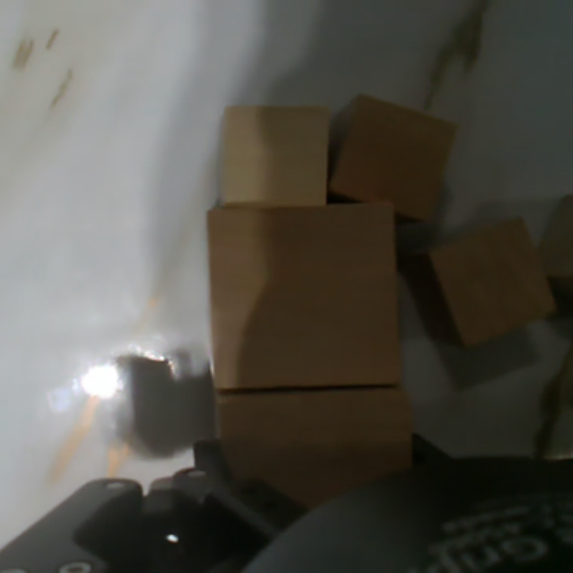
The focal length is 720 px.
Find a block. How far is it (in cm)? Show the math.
Location: (303, 260)
Opposite edges: (210, 299), (396, 294)
Span in pixels = √((396 - 210)² + (299 - 294)²) = 186 px
Real span ≈ 4.9 cm
Distance = focal length · real span / span in pixels = 720 · 4.9 / 186 = 19.0 cm
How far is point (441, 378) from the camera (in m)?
0.24
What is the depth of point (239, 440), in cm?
18.9
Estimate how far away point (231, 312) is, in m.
0.19
